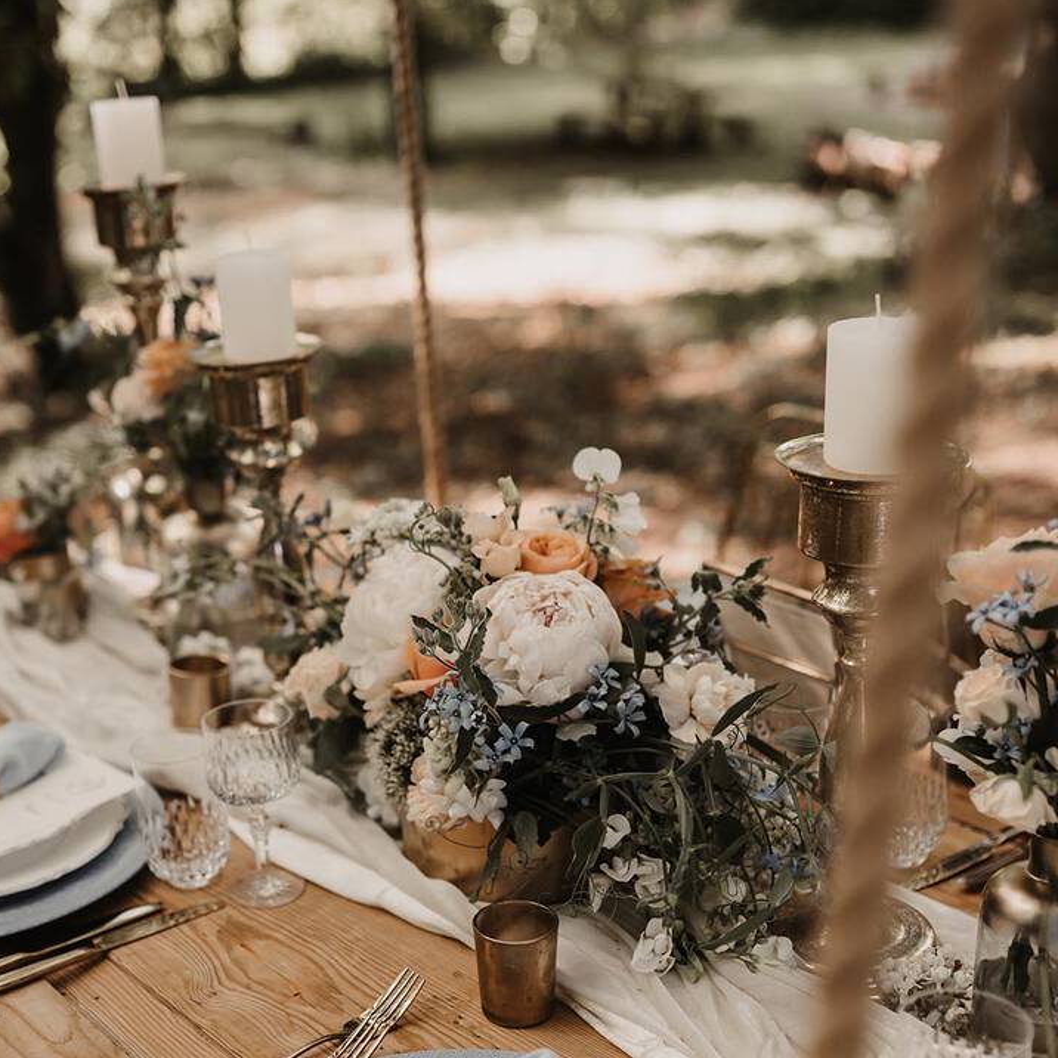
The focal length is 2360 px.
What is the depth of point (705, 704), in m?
1.575
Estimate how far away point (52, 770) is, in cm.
188.2
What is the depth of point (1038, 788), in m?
1.386
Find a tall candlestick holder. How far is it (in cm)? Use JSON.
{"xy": [850, 616], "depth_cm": 155.8}
